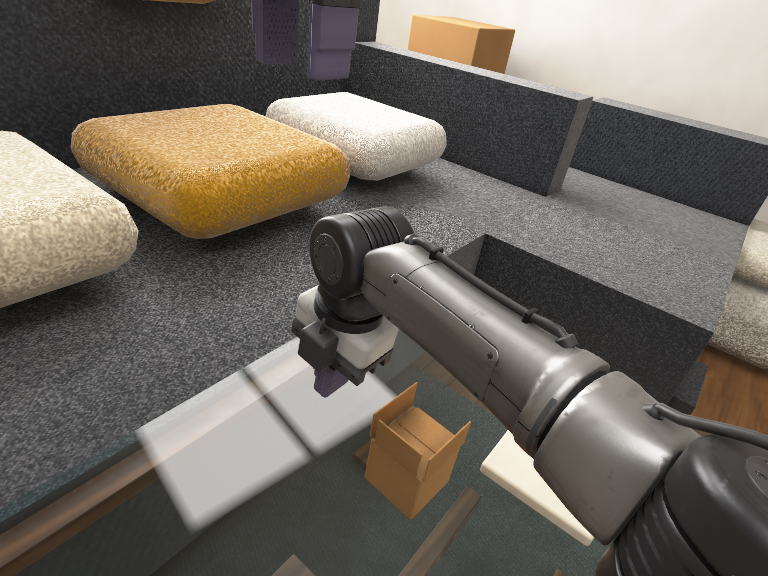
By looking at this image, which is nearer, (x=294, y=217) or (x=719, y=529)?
(x=719, y=529)

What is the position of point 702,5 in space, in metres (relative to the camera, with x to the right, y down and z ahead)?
(1.613, -1.430, 2.412)

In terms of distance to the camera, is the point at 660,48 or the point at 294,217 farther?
the point at 660,48

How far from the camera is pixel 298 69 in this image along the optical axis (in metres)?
2.222

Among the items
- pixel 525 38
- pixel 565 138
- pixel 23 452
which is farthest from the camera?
pixel 525 38

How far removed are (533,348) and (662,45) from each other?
3.004m

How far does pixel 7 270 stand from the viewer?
0.853m

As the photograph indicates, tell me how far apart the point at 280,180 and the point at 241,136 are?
0.810ft

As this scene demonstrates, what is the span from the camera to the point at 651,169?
223.6 centimetres

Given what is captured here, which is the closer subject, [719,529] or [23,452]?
[719,529]

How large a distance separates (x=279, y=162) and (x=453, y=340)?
110.4 centimetres

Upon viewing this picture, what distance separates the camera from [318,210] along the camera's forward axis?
1.640 meters

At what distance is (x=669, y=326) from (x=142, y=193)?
4.901 ft

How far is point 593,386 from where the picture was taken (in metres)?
0.259

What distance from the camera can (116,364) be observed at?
93.8 cm

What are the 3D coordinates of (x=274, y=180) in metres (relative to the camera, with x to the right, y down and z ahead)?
(-0.293, -0.287, 1.273)

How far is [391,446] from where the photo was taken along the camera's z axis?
26.71 inches

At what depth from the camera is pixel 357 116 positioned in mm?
1776

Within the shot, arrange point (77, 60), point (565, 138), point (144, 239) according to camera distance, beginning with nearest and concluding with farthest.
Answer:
point (144, 239) → point (77, 60) → point (565, 138)

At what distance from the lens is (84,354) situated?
3.112 feet

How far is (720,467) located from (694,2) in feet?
10.065

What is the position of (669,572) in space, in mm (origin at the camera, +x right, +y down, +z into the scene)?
(115, 115, 192)

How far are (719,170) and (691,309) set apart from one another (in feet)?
3.391
